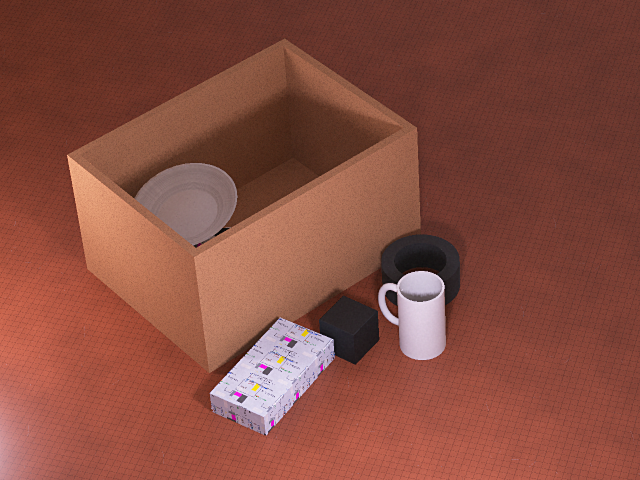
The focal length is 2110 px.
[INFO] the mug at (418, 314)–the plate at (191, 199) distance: 40 cm.
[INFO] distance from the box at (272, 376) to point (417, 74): 76 cm.
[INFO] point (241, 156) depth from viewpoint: 323 cm.
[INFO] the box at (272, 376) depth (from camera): 290 cm.
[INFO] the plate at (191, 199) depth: 307 cm.
